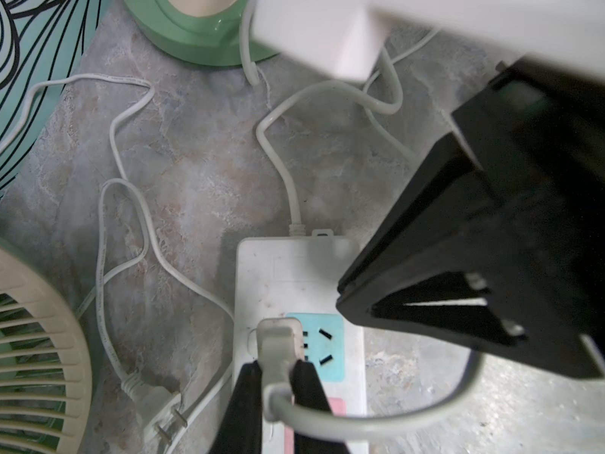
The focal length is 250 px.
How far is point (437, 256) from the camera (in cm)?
8.0
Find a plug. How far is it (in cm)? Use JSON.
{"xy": [157, 402], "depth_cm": 18.0}
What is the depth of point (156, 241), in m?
0.205
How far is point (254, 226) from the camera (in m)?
0.195
